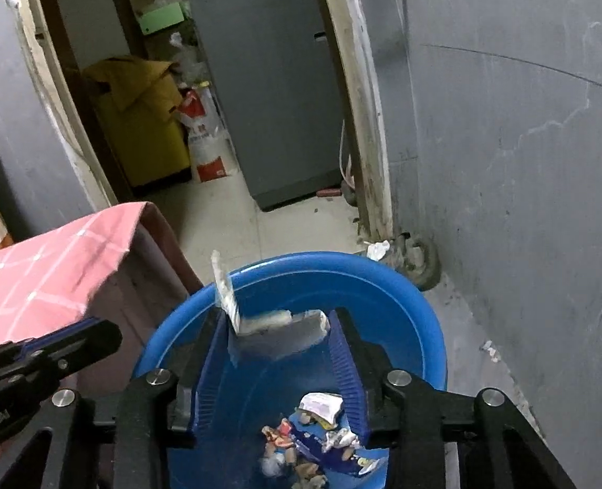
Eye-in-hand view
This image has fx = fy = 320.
Along the viewing direction, how far away is the open doorway at (224, 92)?
94.1 cm
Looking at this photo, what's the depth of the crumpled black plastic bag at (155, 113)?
I can't answer that: there isn't a crumpled black plastic bag in the photo.
What is the depth value of the spot at (383, 362)?
9.2 cm
I'm trying to figure out how much farther back the spot at (290, 245) is than the spot at (425, 238). Any idea?
19.1 cm
